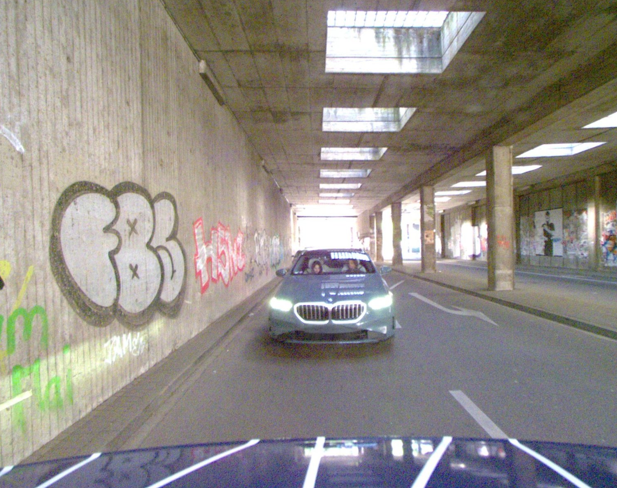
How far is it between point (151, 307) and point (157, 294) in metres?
0.28

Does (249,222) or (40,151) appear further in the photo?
(249,222)

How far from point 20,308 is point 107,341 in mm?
1216

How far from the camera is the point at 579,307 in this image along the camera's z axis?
819cm

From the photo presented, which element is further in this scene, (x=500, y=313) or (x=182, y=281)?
(x=500, y=313)

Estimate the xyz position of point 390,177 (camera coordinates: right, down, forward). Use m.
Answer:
(3.95, -3.21, 17.98)

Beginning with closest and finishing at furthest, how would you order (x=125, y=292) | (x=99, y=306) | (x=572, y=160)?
(x=99, y=306), (x=125, y=292), (x=572, y=160)

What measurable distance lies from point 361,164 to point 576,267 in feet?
43.3

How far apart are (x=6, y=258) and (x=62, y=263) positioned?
0.57 m

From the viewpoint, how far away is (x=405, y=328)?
7.30 metres

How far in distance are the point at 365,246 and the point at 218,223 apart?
32330mm

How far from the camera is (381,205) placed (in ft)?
94.5

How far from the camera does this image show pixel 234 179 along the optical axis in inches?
389

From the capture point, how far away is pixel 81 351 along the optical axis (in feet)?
11.2

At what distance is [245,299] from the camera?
10.8 m

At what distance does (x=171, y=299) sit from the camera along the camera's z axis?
17.9ft

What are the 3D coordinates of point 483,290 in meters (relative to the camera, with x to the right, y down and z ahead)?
(5.50, 1.44, 11.51)

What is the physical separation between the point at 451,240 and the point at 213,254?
33.8 metres

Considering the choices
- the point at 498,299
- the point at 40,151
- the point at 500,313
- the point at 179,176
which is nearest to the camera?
the point at 40,151

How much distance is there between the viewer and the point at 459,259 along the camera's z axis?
111ft

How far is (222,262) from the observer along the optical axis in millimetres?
8407

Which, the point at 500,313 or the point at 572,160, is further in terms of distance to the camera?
the point at 572,160

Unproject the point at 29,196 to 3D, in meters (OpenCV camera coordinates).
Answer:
(-2.08, -0.35, 2.87)
